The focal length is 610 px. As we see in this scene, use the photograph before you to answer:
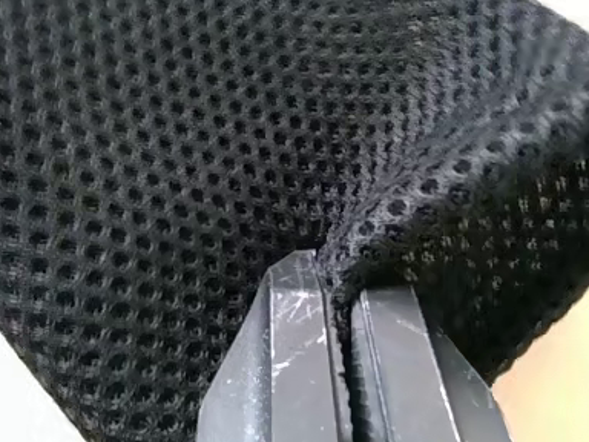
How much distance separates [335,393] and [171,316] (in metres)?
0.040

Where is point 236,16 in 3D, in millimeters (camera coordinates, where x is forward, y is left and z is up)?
(118, 11, 40)

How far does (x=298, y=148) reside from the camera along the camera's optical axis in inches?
4.46

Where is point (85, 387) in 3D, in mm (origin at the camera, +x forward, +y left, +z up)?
(87, 31, -25)

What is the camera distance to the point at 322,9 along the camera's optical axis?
11.9 centimetres

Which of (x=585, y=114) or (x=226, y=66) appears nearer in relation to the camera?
(x=585, y=114)

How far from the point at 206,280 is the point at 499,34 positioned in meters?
0.064

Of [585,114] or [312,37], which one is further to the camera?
[312,37]

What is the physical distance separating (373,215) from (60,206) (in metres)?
0.050

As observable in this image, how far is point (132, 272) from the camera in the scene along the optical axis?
94 millimetres

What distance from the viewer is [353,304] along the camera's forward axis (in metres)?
0.075

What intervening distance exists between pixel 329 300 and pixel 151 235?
1.44 inches

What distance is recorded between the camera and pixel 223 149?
0.110 m

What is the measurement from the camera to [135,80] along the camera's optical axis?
10.7 centimetres

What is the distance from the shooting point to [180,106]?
0.110 m

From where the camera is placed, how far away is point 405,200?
0.241ft
